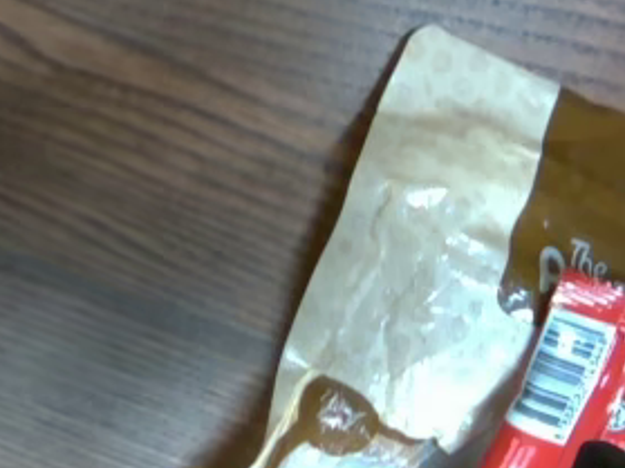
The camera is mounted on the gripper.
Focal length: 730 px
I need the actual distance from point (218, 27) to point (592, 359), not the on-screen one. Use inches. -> ~5 in.
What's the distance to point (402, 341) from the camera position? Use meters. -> ~0.21 m.
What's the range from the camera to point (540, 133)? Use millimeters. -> ~212 mm.
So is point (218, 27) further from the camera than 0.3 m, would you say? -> No.
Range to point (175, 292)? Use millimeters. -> ~219 mm.
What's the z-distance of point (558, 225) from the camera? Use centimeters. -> ~21 cm.
